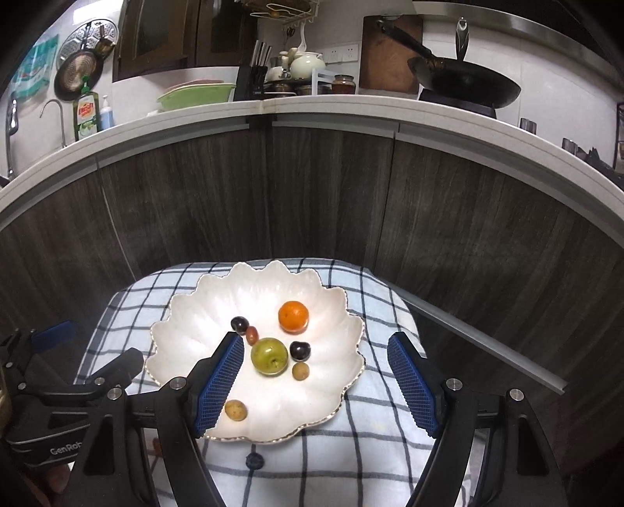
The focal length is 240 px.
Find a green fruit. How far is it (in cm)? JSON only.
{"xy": [269, 354], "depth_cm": 27.5}
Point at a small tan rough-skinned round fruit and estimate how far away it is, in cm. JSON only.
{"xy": [234, 409], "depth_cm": 23.0}
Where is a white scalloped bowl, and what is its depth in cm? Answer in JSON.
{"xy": [282, 405], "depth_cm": 26.0}
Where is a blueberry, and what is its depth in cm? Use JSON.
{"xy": [239, 323], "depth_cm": 33.7}
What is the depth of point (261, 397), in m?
0.268
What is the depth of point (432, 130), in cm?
31.4
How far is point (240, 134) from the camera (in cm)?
53.8
